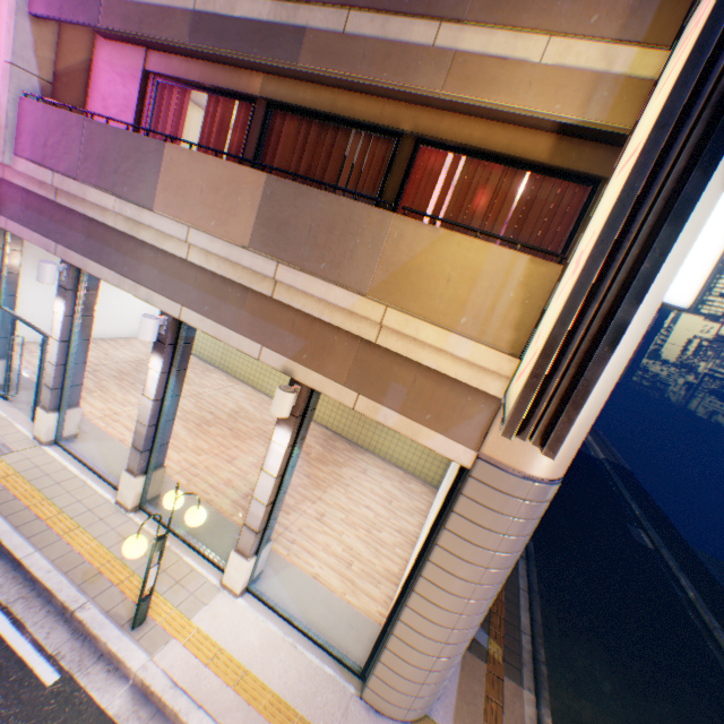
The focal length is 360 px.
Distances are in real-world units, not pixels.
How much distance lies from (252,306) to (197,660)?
5.37 m

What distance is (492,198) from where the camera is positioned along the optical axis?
556 cm

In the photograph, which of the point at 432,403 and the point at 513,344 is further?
the point at 432,403

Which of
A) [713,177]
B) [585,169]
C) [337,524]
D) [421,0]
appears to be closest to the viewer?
[713,177]

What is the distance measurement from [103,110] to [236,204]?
5.59 m

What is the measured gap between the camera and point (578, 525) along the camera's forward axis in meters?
14.1

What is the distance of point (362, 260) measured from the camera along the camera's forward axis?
15.4ft

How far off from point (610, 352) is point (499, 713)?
286 inches

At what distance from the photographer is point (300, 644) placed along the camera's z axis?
6113 millimetres

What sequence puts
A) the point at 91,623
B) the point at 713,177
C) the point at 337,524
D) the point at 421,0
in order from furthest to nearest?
the point at 337,524
the point at 91,623
the point at 421,0
the point at 713,177

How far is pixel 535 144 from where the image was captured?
5000 millimetres

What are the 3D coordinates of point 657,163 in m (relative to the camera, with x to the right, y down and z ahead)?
(1.70, -1.14, 2.07)

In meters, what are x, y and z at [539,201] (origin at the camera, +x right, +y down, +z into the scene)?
(2.60, -2.35, 5.32)

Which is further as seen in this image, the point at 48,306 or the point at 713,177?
the point at 48,306

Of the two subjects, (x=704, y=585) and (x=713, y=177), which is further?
(x=704, y=585)

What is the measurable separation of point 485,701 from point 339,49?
403 inches

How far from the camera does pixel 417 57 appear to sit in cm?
417

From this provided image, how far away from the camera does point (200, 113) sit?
34.1 feet

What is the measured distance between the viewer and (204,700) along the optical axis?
497 cm

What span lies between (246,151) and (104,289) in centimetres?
1026

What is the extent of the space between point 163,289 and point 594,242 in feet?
21.1

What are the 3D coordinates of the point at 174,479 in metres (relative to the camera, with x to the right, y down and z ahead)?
(-4.48, 2.80, 8.67)

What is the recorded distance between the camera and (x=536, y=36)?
3.73 m
